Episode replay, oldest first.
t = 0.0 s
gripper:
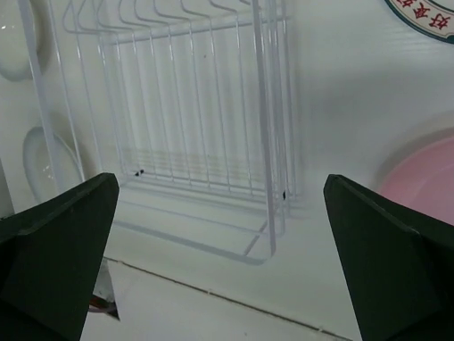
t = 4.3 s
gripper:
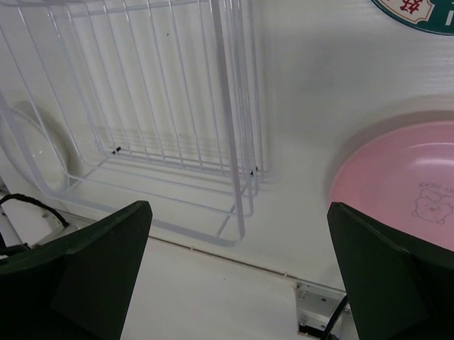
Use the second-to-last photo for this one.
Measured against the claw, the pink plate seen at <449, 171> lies right.
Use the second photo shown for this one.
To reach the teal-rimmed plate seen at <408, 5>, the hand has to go right.
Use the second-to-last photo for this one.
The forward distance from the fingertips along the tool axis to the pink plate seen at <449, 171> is 85 mm.
